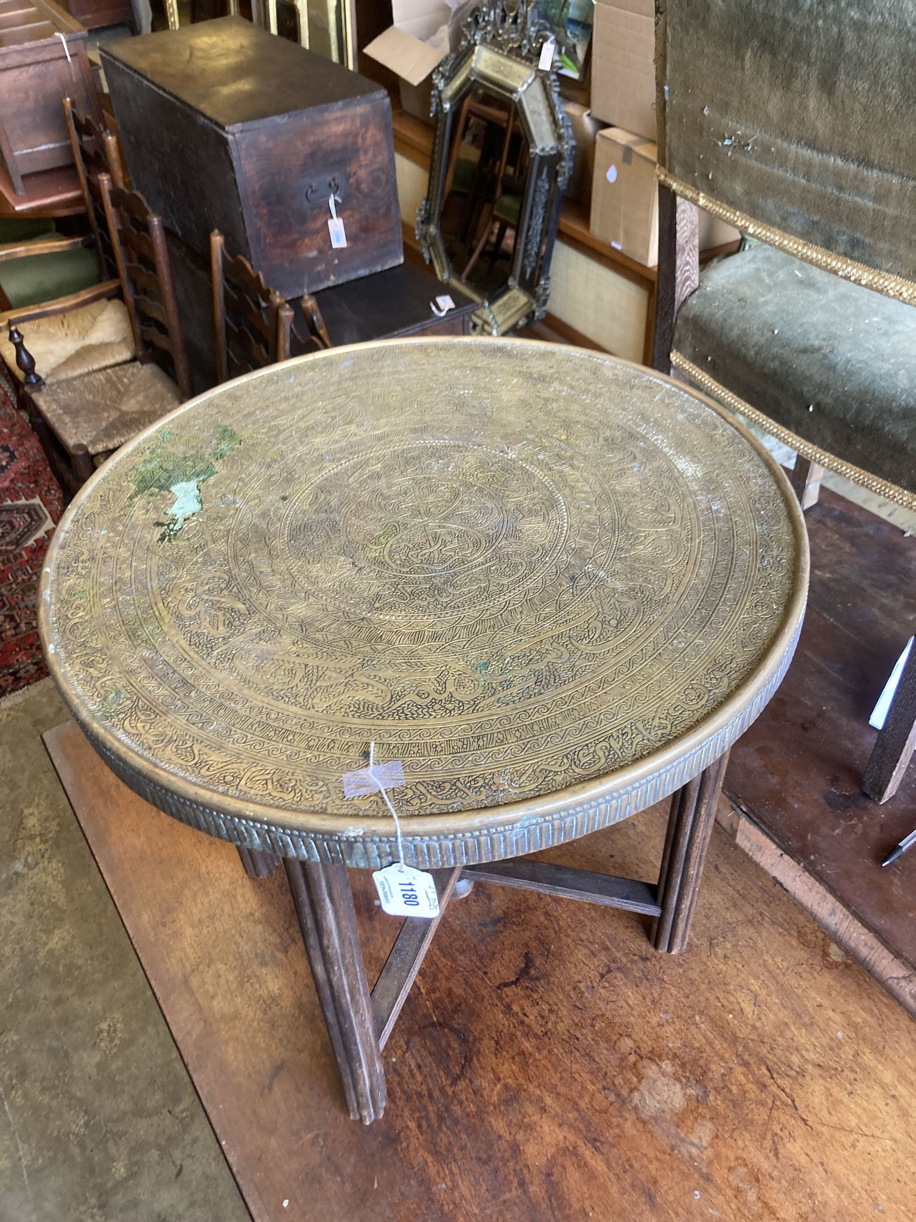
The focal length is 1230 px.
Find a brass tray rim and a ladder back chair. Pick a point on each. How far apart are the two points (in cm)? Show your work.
Brass tray rim: at (447, 819), depth: about 100.9 cm
Ladder back chair: at (120, 386), depth: about 215.9 cm
Difference across the image: about 81.4 cm
Depth difference = 215.9 - 100.9 = 115.0 cm
Distance = sqrt(difference across the image^2 + depth difference^2) = sqrt(81.4^2 + 115.0^2) = 140.9 cm
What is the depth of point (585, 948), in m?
1.478
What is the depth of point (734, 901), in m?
1.504
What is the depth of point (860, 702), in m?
1.647
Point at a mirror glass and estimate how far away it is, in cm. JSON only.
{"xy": [482, 189], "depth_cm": 230.7}
